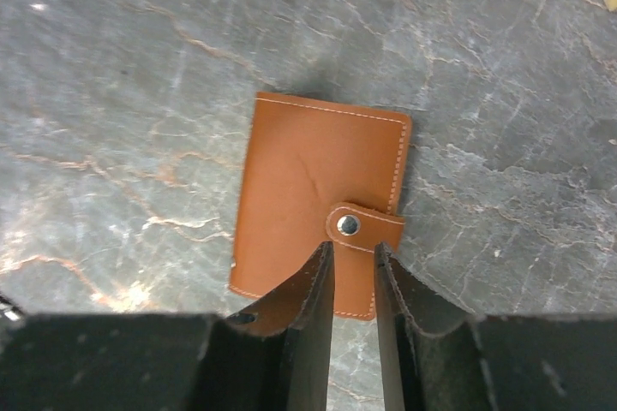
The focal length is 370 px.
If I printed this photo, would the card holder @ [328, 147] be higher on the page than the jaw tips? Yes.
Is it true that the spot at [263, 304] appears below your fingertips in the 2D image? Yes.
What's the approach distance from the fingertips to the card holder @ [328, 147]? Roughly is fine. 2 inches from the fingertips.
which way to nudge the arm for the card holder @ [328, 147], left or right Left, no doubt.
